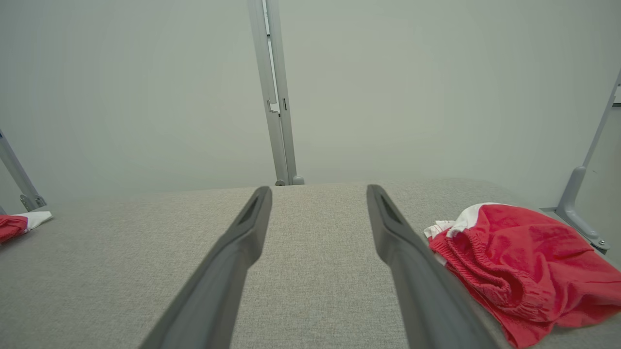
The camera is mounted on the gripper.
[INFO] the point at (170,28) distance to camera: 635 mm
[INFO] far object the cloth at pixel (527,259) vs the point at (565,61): The point at (565,61)
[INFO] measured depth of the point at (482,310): 225 mm
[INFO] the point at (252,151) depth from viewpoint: 774 mm
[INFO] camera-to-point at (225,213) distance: 407 mm
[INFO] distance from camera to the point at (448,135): 730 mm
